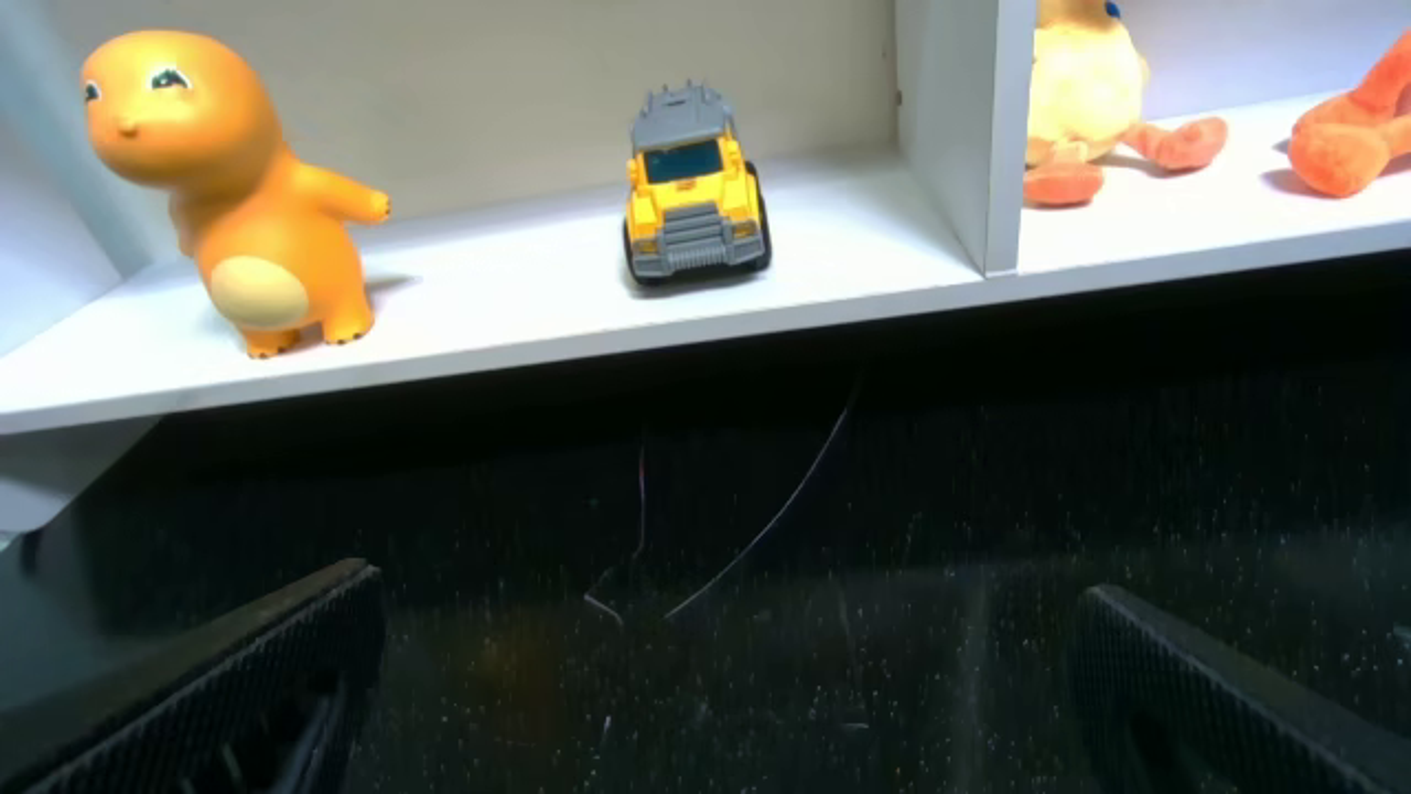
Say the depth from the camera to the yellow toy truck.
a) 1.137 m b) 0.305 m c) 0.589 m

b

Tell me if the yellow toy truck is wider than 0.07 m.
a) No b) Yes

a

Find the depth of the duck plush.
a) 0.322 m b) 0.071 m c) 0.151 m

a

